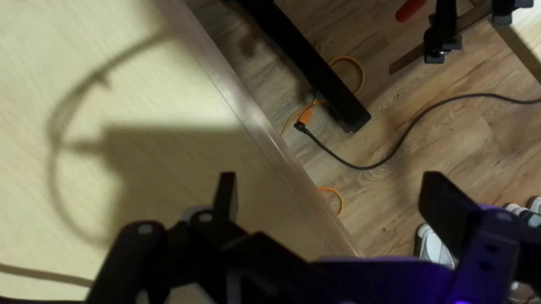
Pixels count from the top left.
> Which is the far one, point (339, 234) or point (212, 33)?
Point (212, 33).
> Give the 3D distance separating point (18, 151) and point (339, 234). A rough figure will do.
Approx. 32 centimeters.
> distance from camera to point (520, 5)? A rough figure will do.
Approx. 29 centimeters.
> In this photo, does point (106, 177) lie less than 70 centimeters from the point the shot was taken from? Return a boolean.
True
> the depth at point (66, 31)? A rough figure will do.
Approx. 32 centimeters.
